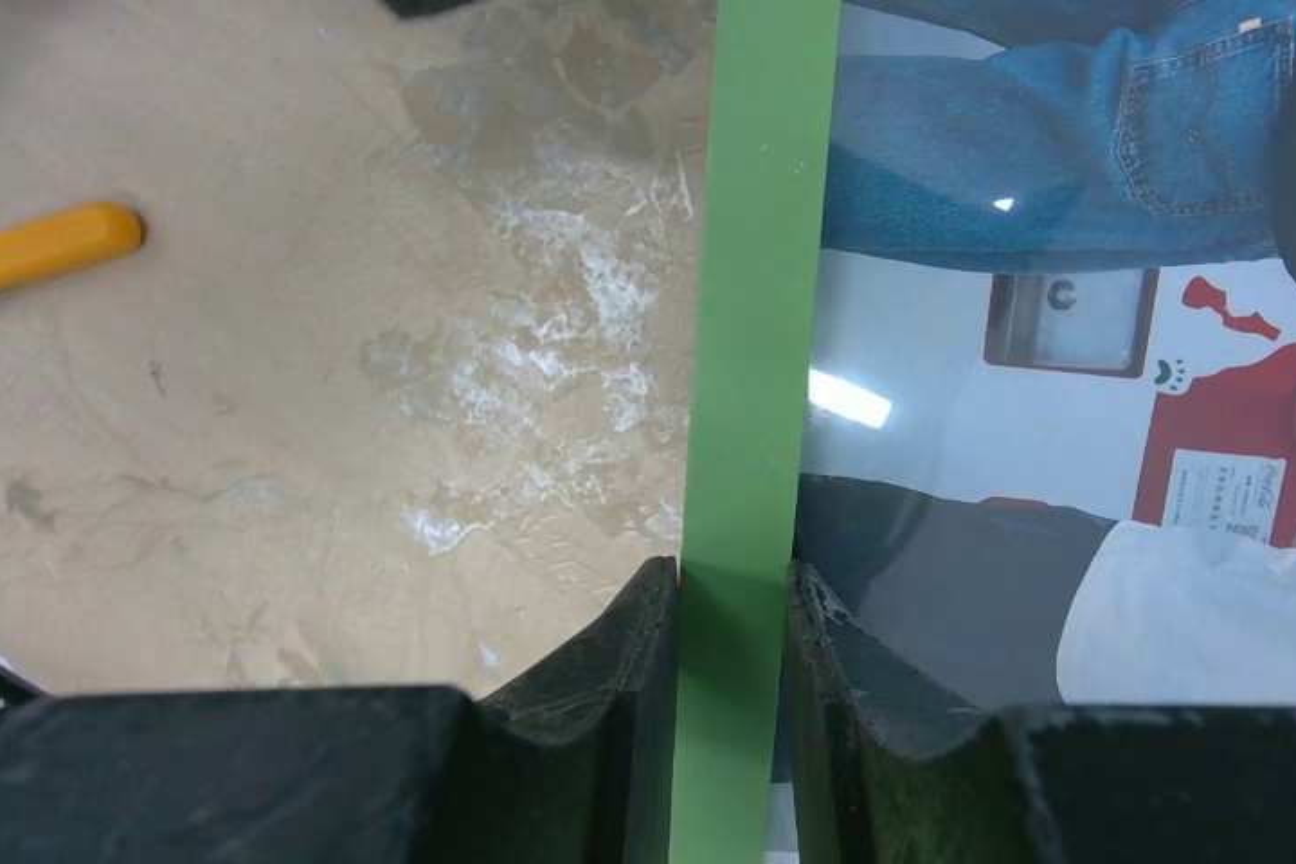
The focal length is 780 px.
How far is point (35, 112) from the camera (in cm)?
25.7
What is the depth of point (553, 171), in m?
0.235
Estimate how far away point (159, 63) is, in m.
0.248
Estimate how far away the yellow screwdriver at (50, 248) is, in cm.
23.4
